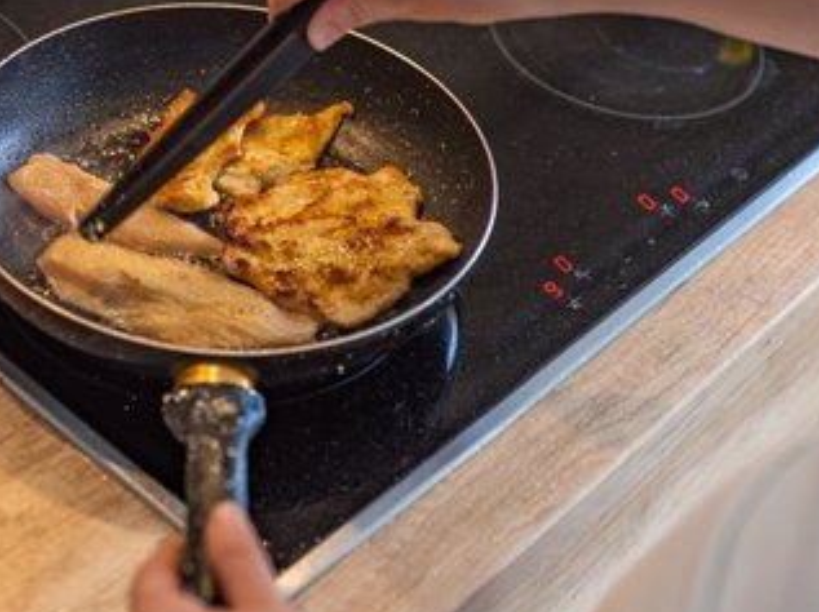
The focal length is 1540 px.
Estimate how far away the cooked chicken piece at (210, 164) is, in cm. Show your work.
Endpoints: (254, 106), (200, 214)
Actual span ≈ 7.2 cm
Span in the image = √((254 - 200)² + (214 - 106)²) = 121 px
Distance from the camera = focal length · actual span / span in the image = 1540 · 7.2 / 121 = 91.6 cm
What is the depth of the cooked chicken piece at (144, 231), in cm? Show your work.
Endpoints: (27, 159), (217, 254)
Actual span ≈ 12.1 cm
Span in the image = √((217 - 27)² + (254 - 159)²) = 212 px
Distance from the camera = focal length · actual span / span in the image = 1540 · 12.1 / 212 = 87.9 cm
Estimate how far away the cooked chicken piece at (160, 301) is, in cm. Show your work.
Endpoints: (41, 255), (315, 341)
Actual span ≈ 15.4 cm
Span in the image = √((315 - 41)² + (341 - 255)²) = 287 px
Distance from the camera = focal length · actual span / span in the image = 1540 · 15.4 / 287 = 82.6 cm
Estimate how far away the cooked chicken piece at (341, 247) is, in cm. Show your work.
Endpoints: (222, 251), (462, 250)
Actual span ≈ 13.4 cm
Span in the image = √((462 - 222)² + (251 - 250)²) = 240 px
Distance from the camera = focal length · actual span / span in the image = 1540 · 13.4 / 240 = 86.0 cm
